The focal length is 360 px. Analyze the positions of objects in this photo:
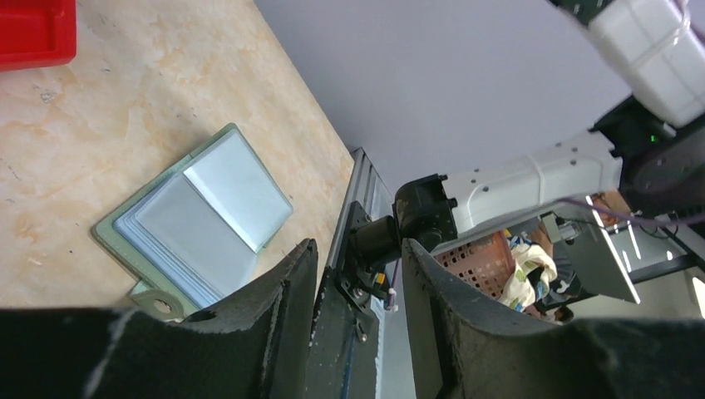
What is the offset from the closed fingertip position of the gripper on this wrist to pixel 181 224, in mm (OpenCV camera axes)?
(-124, -2, 101)

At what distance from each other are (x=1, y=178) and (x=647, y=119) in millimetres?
530

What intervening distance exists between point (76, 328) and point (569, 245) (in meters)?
1.22

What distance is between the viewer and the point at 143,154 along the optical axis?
261mm

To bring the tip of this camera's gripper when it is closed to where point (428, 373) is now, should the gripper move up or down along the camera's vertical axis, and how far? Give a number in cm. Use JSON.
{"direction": "down", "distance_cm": 2.4}

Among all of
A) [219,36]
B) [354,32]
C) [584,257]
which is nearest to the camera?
[219,36]

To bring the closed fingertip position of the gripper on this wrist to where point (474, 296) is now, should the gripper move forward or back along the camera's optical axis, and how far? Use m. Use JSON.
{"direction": "back", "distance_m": 0.063}

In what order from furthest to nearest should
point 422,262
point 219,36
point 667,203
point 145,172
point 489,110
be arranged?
point 667,203, point 489,110, point 219,36, point 145,172, point 422,262

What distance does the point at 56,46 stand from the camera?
19.3 centimetres

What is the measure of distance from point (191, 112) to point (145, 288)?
17.5 cm

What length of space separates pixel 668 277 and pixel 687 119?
18.462 ft

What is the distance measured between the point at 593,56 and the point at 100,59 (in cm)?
73.8

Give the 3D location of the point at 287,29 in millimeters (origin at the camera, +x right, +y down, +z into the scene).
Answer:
(-131, -314, 659)

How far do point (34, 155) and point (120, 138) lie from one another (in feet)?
0.19

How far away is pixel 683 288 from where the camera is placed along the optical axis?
4.35 m

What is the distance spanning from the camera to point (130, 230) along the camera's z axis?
21.8 centimetres

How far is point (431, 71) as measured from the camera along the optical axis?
0.68 metres

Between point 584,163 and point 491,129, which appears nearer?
point 584,163

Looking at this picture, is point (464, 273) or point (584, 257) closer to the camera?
point (464, 273)

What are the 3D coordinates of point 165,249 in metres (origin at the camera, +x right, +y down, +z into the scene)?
(-0.126, 0.033, 0.233)

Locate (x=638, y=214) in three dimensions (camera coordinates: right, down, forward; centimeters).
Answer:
(71.2, 3.9, 90.1)

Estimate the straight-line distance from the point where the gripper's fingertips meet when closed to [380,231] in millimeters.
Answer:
336

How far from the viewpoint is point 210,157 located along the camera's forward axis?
0.29m

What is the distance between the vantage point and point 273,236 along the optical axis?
341 mm

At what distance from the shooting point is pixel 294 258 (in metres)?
0.12

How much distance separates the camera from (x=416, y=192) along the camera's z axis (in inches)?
17.95

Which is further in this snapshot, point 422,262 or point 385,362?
point 385,362
